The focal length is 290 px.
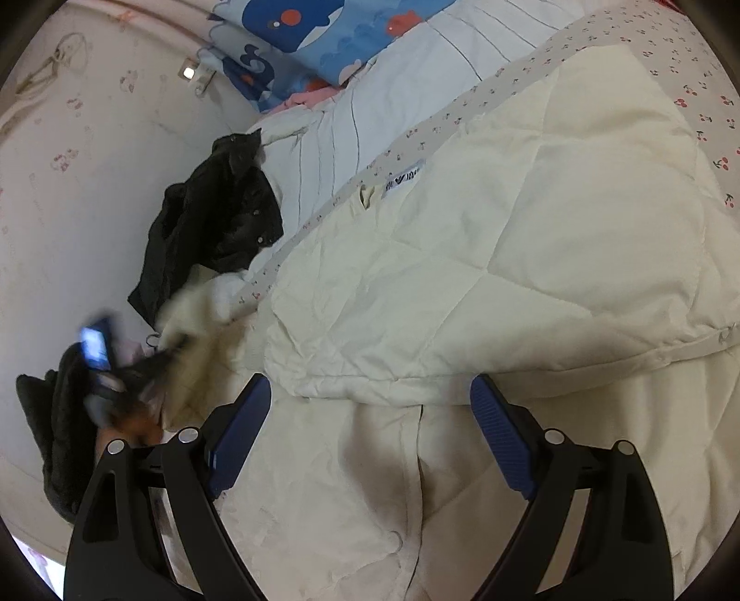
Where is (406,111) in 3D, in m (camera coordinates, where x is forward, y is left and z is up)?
(0.378, -0.060, 0.302)

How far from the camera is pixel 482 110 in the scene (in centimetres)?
26.7

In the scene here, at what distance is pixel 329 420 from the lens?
0.204 metres

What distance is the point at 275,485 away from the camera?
22.1cm

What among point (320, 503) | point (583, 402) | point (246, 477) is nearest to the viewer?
point (583, 402)

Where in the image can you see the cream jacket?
(486,259)

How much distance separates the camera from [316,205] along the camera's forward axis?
0.494 m

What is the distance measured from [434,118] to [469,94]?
0.064 m

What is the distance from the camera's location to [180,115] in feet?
2.547

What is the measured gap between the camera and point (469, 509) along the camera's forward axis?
0.115m

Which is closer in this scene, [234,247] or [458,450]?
[458,450]

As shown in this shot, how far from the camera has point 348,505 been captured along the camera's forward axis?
0.523ft

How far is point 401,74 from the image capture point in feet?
1.339

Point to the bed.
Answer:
(694,93)

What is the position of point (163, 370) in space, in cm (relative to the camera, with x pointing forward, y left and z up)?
(26.5, 24.2, -8.1)

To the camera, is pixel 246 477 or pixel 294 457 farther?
pixel 246 477

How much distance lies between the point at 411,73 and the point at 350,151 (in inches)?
7.59

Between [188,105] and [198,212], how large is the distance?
736 millimetres

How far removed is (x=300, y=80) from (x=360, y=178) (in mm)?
589
